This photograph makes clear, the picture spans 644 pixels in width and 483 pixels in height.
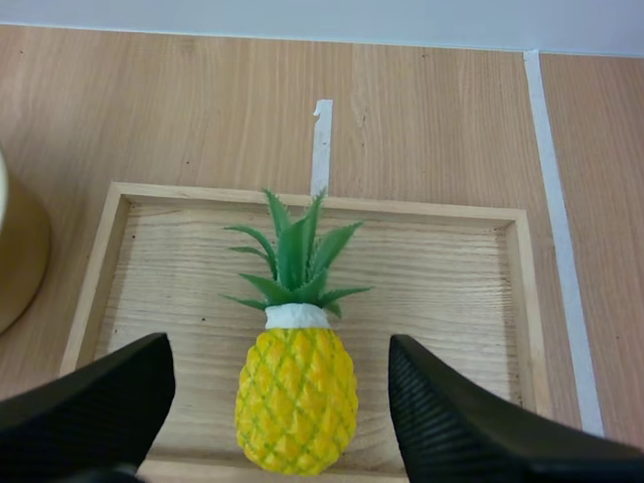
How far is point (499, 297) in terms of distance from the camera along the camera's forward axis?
0.24m

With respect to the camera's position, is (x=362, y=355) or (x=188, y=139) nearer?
(x=362, y=355)

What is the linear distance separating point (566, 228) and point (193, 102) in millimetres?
280

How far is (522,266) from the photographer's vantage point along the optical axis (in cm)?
22.9

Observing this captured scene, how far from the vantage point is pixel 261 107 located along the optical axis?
0.29 m

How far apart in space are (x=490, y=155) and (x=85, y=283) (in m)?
0.28

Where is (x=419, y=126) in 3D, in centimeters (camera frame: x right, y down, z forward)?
(7.0, -8.8, 28.6)

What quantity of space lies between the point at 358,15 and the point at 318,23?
0.103ft

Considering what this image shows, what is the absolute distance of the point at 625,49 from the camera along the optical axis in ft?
1.01

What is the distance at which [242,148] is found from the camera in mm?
278

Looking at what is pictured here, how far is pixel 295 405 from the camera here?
162 millimetres

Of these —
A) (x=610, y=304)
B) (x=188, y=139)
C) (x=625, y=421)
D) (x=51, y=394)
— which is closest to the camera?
(x=51, y=394)

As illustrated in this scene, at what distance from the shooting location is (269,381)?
16.7 cm

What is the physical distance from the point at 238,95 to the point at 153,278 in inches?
5.92

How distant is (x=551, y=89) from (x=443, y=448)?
0.32 metres

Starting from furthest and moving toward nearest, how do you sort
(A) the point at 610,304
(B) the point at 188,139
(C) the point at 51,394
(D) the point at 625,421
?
(B) the point at 188,139 → (A) the point at 610,304 → (D) the point at 625,421 → (C) the point at 51,394

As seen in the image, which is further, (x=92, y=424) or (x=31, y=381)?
(x=31, y=381)

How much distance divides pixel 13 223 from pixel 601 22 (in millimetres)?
409

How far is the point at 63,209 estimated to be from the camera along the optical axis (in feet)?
0.86

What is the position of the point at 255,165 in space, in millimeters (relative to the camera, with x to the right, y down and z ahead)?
(-49, -56, 274)

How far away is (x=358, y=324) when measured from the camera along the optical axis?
9.06 inches

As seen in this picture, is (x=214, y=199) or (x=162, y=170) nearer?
(x=214, y=199)

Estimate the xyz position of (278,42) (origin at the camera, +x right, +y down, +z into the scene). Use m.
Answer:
(-0.037, -0.163, 0.311)
